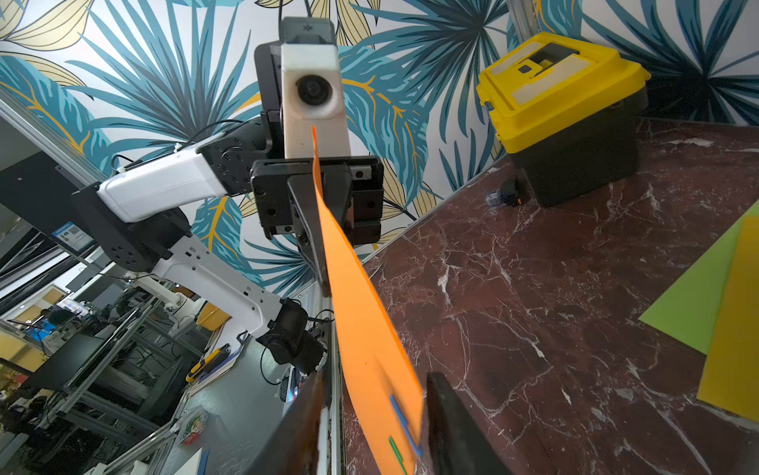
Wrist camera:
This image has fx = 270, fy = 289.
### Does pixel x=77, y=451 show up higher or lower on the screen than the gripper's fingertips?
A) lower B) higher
A)

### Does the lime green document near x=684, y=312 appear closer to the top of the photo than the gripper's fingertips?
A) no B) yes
B)

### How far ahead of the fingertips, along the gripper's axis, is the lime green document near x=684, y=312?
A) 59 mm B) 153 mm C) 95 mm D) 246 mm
B)

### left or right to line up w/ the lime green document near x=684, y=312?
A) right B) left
A)

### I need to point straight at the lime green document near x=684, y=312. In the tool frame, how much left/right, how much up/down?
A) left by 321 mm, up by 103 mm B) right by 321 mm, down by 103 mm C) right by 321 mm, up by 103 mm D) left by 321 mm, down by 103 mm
B)

